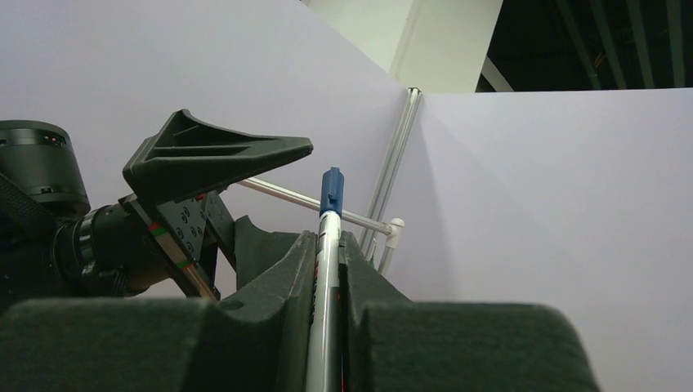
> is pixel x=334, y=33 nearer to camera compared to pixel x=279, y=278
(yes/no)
no
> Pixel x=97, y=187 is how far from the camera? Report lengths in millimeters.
545 mm
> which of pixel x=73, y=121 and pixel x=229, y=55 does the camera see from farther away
pixel x=229, y=55
